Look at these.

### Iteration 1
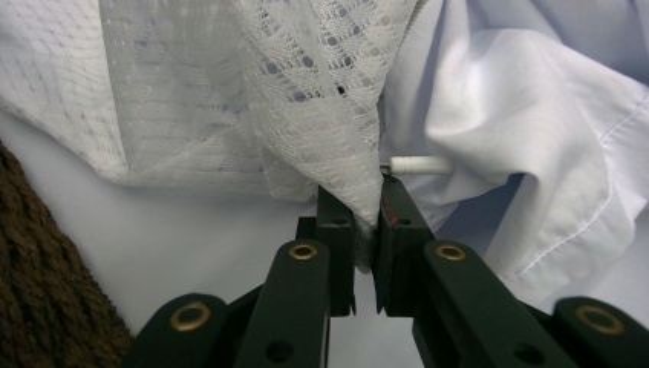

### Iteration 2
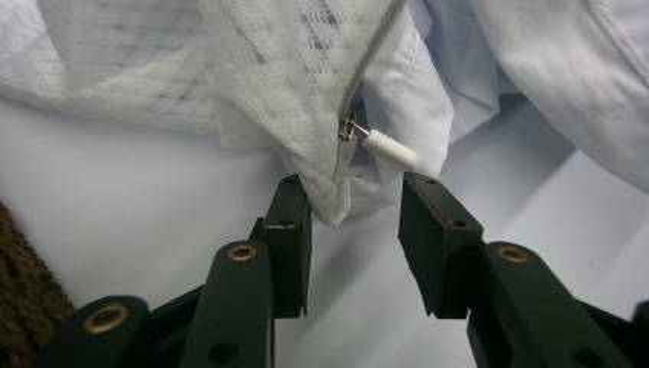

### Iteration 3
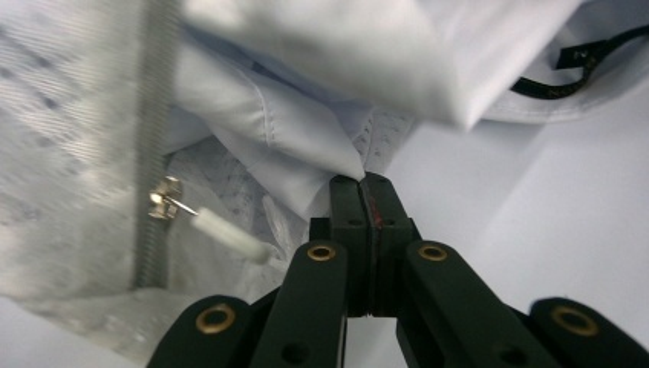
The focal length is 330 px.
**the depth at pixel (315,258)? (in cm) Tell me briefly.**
Around 6.7 cm.

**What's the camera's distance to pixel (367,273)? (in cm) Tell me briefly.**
About 7.6 cm from the camera.

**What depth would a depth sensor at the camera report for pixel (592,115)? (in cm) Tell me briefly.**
Estimated at 13.8 cm.

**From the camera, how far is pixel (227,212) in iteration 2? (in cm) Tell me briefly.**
13.5 cm or so.

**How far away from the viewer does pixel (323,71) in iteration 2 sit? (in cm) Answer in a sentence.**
I'd estimate 7.5 cm.

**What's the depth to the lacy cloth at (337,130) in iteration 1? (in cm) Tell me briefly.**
7.7 cm or so.

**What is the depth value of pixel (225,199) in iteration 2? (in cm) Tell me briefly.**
Roughly 13.7 cm from the viewpoint.

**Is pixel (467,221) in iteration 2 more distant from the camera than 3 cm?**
Yes

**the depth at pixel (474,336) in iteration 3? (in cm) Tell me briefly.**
Close to 4.8 cm.

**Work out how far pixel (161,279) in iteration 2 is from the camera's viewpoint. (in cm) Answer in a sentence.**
It's 12.5 cm away.

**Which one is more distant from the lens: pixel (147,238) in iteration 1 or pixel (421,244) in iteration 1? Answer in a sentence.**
The more distant is pixel (147,238) in iteration 1.

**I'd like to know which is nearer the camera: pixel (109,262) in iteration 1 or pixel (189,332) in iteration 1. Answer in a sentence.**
I'd say pixel (189,332) in iteration 1.

